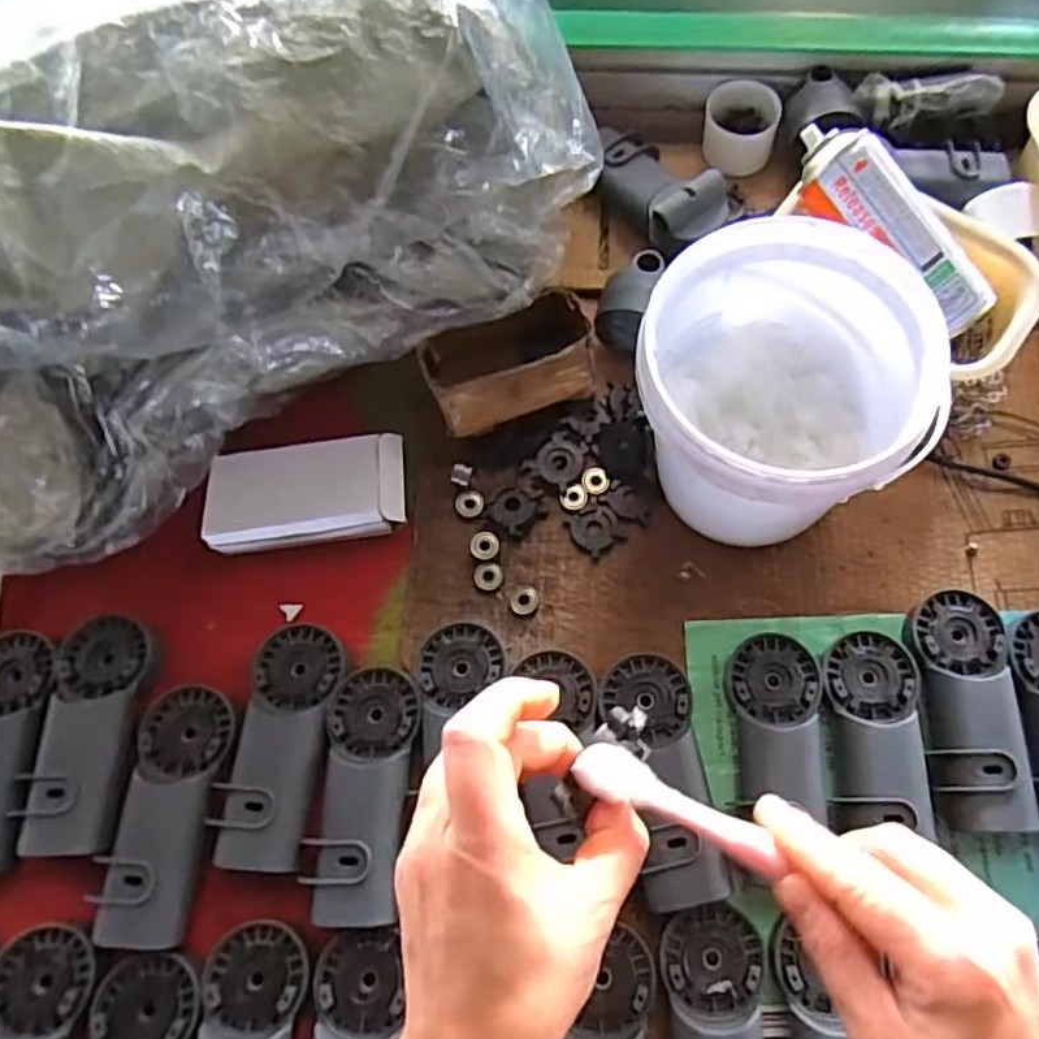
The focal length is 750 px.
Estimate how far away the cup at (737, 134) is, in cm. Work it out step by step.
Endpoints: (742, 79), (742, 178)
True size ≈ 9.0 cm
Size in pixels = 178 - 79 = 99 px
Depth = focal length * true size / size in pixels = 750 * 9.0 / 99 = 68.2 cm
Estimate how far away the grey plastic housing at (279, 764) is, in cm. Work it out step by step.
Endpoints: (310, 624), (248, 872)
True size ≈ 18.0 cm
Size in pixels = sqrt((310 - 248)^2 + (872 - 624)^2) = 256 px
Depth = focal length * true size / size in pixels = 750 * 18.0 / 256 = 52.7 cm
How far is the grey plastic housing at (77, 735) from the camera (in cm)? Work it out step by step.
Endpoints: (115, 614), (63, 858)
True size ≈ 17.7 cm
Size in pixels = sqrt((115 - 63)^2 + (858 - 614)^2) = 249 px
Depth = focal length * true size / size in pixels = 750 * 17.7 / 249 = 53.3 cm
